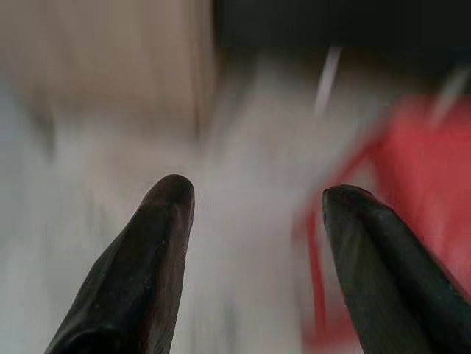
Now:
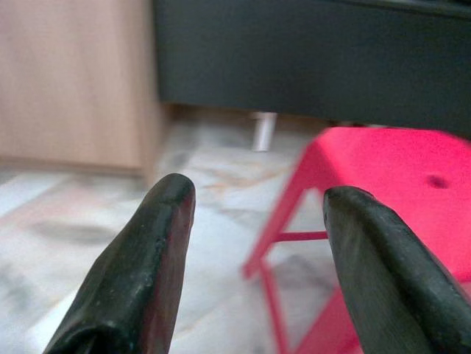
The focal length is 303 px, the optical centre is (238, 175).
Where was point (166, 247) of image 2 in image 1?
on the gripper
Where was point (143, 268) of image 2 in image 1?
on the gripper
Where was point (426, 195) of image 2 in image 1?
out of view
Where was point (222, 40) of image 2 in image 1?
out of view
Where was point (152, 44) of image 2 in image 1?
out of view
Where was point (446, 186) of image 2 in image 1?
out of view
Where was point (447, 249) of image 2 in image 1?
out of view
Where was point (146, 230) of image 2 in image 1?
on the gripper
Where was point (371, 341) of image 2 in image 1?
on the gripper
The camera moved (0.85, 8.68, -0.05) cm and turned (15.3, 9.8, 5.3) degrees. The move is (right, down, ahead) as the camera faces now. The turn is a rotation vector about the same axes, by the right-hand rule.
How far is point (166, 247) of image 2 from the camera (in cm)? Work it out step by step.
Same point in image 1: it moves with the camera, so can't triangulate
Depth by eye ≈ 6.5 cm
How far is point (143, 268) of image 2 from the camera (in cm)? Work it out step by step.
Same point in image 1: it moves with the camera, so can't triangulate
Depth by eye ≈ 5.8 cm
